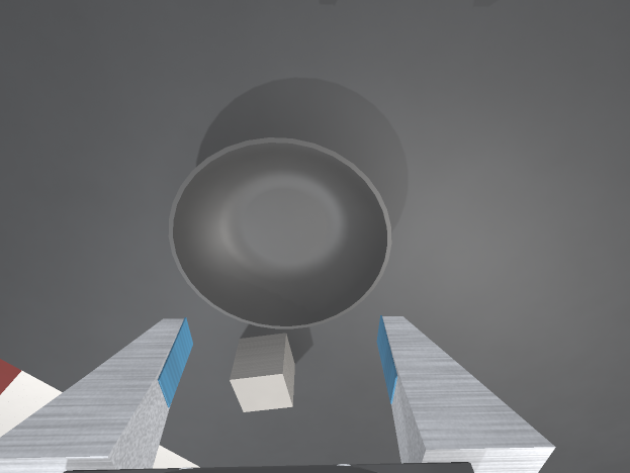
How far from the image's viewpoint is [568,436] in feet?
1.40

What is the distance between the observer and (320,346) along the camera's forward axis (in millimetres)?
341

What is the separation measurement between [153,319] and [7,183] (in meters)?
0.16

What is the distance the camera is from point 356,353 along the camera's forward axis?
13.65 inches

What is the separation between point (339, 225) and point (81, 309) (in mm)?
253

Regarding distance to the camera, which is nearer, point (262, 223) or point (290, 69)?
point (290, 69)

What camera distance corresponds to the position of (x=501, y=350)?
1.138ft

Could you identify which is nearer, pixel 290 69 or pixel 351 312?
pixel 290 69

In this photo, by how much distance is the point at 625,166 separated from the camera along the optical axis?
24.9cm

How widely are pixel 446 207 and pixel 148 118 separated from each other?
0.23 m

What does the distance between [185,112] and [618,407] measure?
563mm

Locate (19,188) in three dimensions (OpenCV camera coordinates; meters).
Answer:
(-0.222, -0.036, 0.254)

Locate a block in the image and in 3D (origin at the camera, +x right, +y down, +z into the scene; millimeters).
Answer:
(264, 373), at (-44, 120, 293)

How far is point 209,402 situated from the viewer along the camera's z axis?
38.5 cm

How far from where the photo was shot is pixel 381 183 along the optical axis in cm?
25.4

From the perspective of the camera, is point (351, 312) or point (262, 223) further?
point (351, 312)

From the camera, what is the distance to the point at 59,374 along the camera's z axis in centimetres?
35.8

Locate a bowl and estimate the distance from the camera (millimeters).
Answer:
(279, 232), 270 millimeters

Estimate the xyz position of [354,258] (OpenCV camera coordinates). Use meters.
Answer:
(0.032, 0.018, 0.269)
